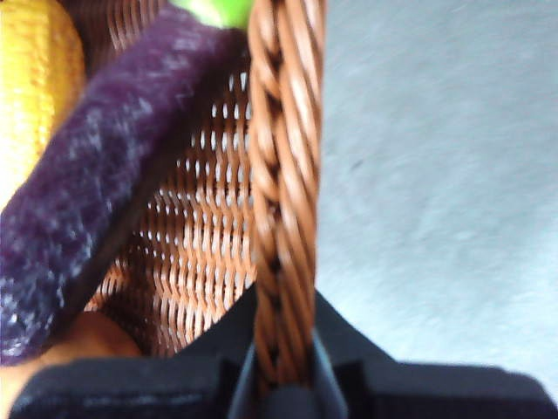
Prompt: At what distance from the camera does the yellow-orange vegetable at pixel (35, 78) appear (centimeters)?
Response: 17

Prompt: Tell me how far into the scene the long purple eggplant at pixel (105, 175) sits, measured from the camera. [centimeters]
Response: 15

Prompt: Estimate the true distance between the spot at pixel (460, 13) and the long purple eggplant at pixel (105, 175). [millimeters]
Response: 256

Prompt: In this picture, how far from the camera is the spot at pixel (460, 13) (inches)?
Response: 11

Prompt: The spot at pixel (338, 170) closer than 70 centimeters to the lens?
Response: yes

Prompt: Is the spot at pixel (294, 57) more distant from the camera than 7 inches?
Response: no

